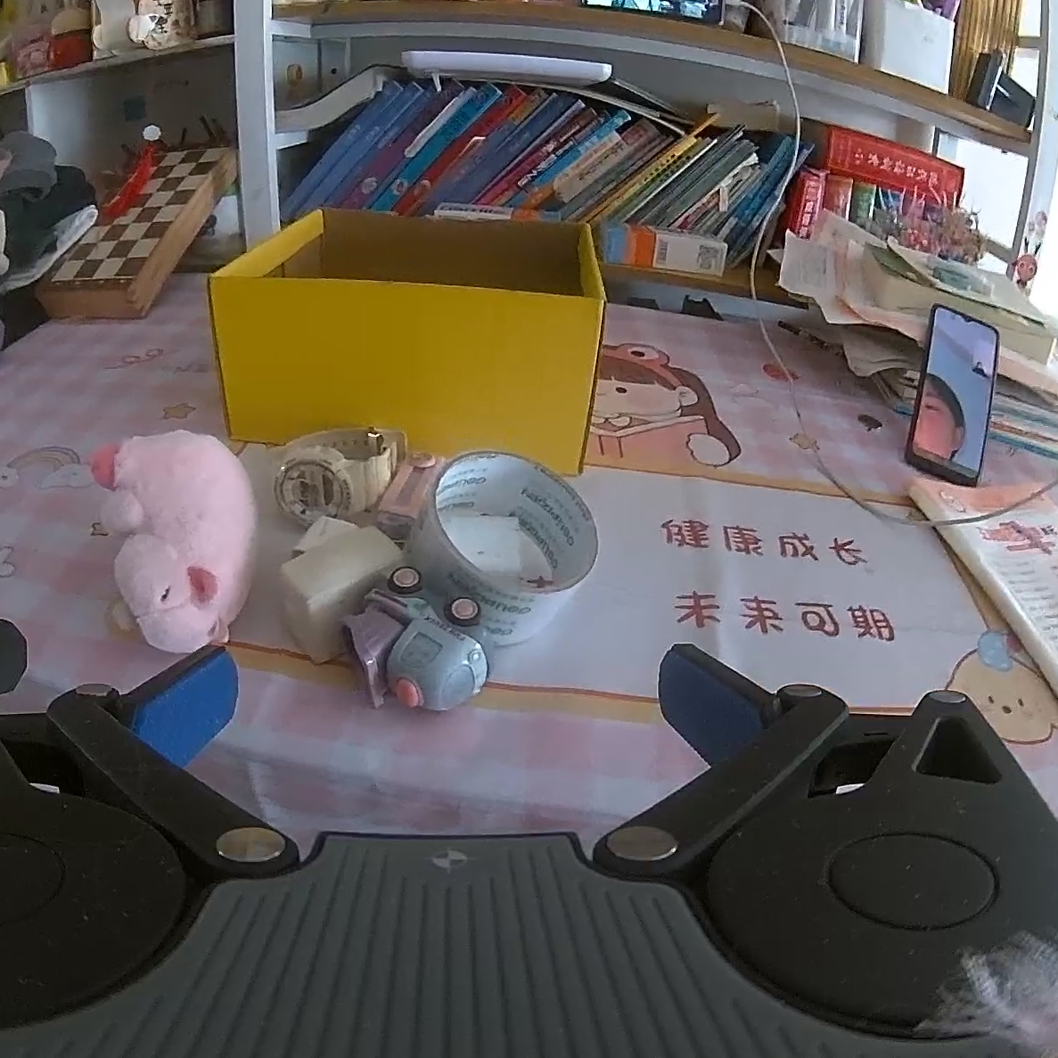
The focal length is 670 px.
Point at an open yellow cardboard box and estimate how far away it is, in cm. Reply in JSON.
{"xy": [405, 363], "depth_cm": 38.7}
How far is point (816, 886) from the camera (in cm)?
4.5
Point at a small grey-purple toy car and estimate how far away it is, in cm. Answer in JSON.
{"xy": [428, 658], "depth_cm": 25.2}
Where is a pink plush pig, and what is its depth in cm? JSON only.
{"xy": [183, 537], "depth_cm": 27.2}
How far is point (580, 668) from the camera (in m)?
0.292
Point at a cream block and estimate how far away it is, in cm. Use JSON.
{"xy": [334, 586], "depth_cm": 27.6}
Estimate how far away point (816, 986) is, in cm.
3.4
